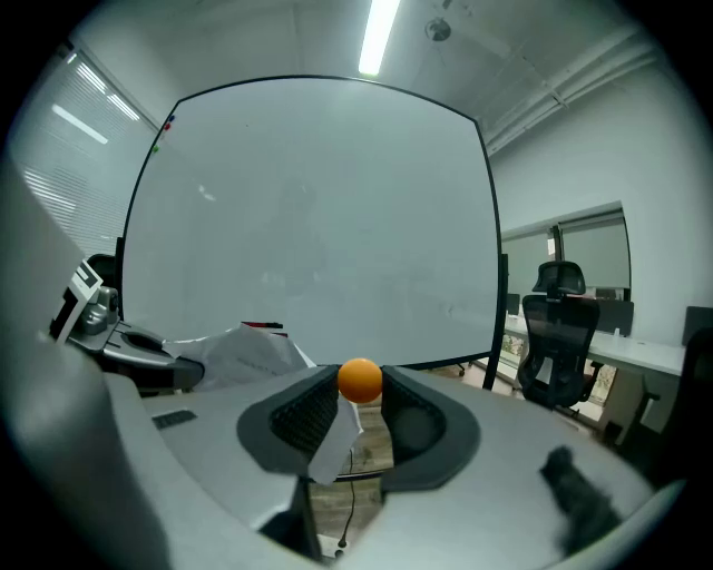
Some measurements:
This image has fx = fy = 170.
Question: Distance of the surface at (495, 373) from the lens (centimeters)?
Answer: 43.8 centimetres

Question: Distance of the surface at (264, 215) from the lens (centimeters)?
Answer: 32.9 centimetres

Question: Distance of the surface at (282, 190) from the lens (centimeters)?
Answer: 33.4 centimetres

